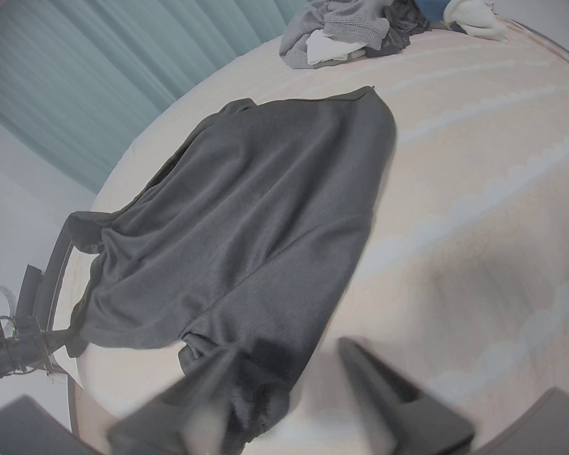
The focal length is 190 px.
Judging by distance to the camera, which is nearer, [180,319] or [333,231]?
[333,231]

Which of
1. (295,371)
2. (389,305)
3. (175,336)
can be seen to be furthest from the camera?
(175,336)

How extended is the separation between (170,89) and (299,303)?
5.807ft

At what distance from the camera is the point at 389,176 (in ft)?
0.39

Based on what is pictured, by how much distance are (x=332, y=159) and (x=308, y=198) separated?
0.04 m

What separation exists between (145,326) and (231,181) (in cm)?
19.9

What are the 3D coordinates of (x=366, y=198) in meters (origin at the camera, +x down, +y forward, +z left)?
(-0.020, 0.124, -0.056)

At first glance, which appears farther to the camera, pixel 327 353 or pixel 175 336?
pixel 175 336

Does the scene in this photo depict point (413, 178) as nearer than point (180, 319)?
Yes

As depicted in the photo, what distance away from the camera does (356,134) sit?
0.562 ft

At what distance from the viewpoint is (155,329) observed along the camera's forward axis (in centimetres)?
16.7

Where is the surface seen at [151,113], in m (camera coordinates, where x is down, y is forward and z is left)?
(-0.970, 1.272, 1.093)

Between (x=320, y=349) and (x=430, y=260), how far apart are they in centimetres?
8.2

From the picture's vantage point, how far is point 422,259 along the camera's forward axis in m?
0.09

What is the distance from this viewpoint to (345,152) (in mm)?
168

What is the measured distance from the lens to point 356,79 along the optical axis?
0.666 ft

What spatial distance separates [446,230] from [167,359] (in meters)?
0.22

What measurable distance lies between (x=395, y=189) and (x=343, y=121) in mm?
108

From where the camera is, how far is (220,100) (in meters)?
0.40

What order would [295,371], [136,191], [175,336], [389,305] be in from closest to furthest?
[389,305]
[295,371]
[175,336]
[136,191]

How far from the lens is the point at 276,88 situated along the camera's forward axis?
0.28 m

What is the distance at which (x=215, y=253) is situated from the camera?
0.574ft

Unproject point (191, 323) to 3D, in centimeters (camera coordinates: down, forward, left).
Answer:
(8.6, 15.0, 8.6)
